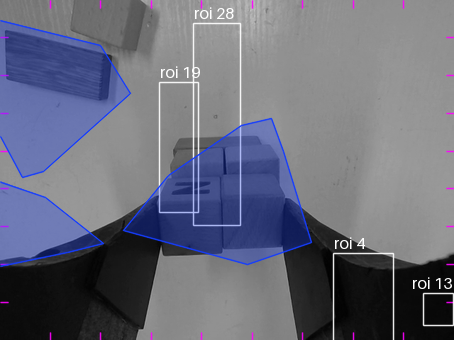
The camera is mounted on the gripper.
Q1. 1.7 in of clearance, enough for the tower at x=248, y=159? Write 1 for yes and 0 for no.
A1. 0

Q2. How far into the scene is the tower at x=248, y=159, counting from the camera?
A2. Approx. 6.2 in.

